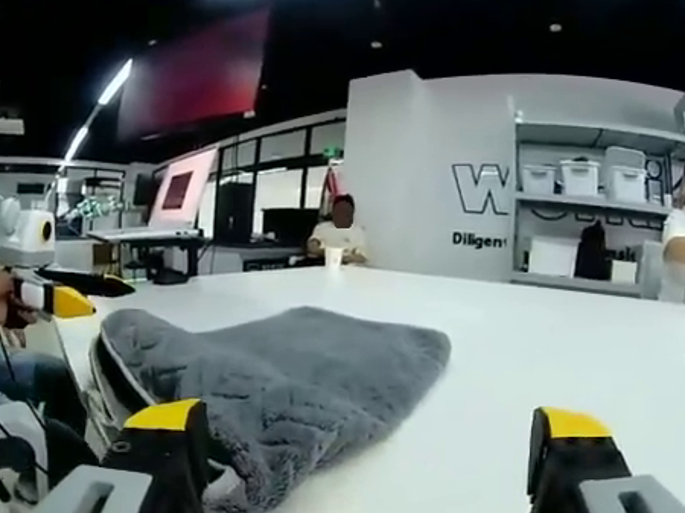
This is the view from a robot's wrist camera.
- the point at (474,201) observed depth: 2.763 metres
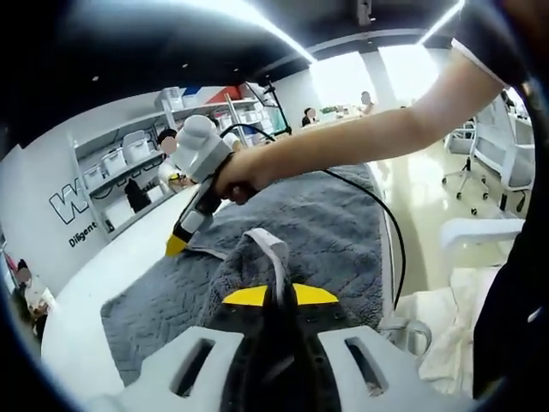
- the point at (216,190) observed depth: 0.225 metres
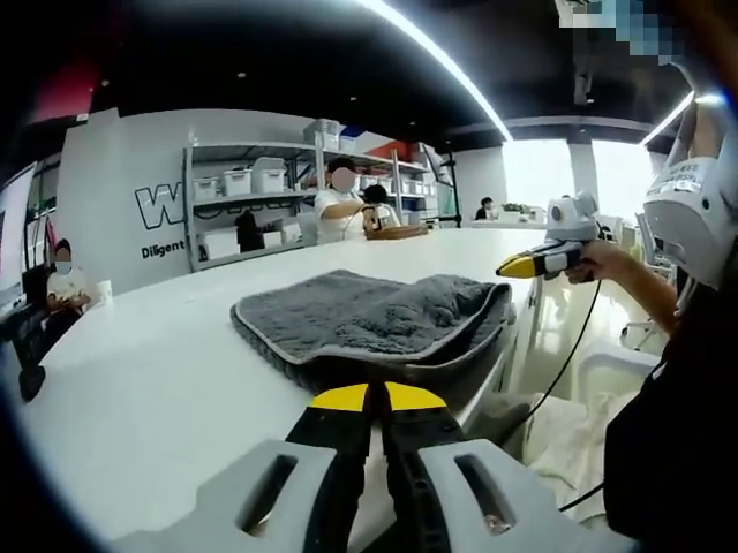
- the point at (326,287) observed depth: 0.391 metres
